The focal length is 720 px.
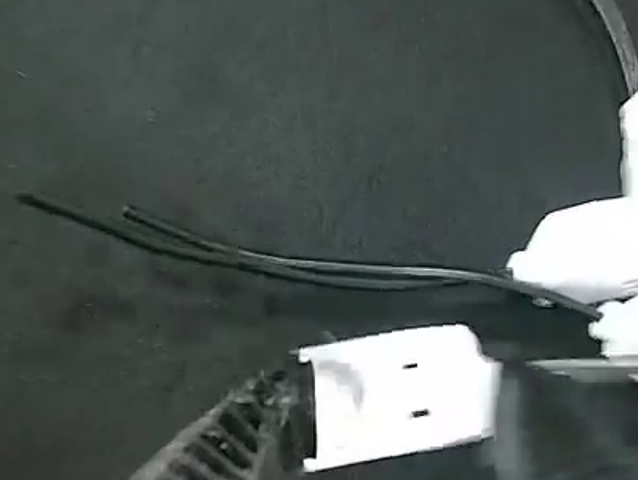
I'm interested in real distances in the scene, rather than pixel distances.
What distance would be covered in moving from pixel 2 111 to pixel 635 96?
0.611 feet

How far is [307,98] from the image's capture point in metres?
0.23

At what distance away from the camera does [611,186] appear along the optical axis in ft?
0.73

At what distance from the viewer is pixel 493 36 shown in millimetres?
238

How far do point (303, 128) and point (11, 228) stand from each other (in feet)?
0.29

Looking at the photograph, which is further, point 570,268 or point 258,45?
point 258,45

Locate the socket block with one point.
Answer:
(398, 394)

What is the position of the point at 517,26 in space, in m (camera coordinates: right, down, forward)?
(0.065, -0.070, 0.240)

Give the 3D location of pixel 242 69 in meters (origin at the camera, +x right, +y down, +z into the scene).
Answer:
(-0.023, -0.052, 0.231)

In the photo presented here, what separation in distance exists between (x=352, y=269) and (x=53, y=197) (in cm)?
8.7

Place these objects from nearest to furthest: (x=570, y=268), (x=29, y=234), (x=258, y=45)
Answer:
(x=570, y=268) < (x=29, y=234) < (x=258, y=45)

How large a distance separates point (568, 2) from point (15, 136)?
0.589 ft

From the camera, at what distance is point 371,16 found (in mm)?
239

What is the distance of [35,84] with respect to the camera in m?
0.23

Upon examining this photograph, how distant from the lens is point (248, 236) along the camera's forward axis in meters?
0.21

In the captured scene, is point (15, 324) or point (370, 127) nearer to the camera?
point (15, 324)

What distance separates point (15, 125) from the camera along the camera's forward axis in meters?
0.22

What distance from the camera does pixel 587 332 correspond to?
0.21 m
